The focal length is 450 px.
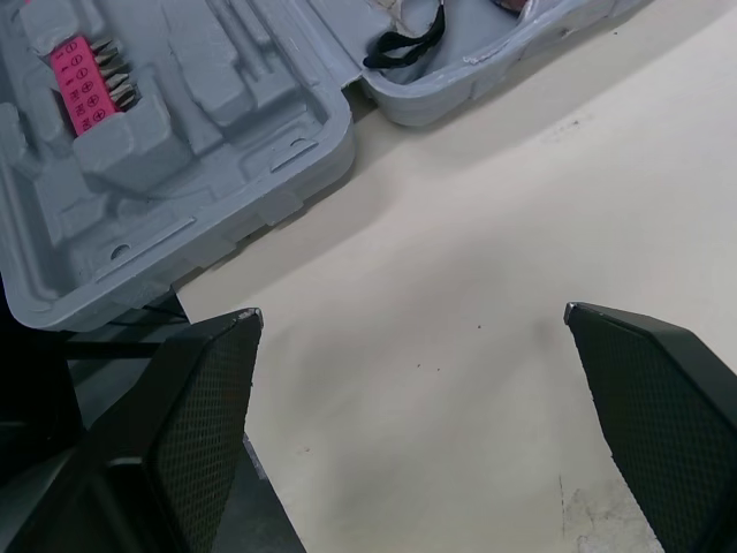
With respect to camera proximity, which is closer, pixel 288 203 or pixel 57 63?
pixel 288 203

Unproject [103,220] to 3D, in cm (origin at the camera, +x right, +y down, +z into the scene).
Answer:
(-9.1, -2.0, 15.5)

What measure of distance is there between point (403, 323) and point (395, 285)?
0.012 meters

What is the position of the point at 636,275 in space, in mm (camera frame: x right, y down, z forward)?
(73, -1, 123)

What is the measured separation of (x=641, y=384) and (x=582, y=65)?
11.6cm

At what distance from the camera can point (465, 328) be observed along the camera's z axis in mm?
127

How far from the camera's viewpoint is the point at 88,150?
5.90 inches

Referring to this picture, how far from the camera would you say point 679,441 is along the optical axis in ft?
0.218

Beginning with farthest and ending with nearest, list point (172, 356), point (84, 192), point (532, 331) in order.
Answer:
point (84, 192) > point (532, 331) > point (172, 356)

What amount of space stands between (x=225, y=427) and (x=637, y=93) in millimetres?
151

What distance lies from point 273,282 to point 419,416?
0.059 meters

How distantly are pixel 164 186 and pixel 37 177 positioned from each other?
0.147ft

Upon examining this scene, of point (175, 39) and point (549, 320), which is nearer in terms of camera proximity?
point (549, 320)

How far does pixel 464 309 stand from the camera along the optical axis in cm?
12.9

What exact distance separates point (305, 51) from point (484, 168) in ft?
0.220

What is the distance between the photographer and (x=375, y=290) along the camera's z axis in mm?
135

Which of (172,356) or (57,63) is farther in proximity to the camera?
(57,63)

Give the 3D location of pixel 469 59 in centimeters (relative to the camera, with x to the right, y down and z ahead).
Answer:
(2.9, -6.3, 13.0)

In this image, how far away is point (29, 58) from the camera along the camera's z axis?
6.91 inches

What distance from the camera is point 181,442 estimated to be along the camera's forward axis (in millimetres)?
62

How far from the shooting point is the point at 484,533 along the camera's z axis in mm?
112

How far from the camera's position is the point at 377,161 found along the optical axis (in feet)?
0.489

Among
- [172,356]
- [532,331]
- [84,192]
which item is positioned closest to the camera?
[172,356]
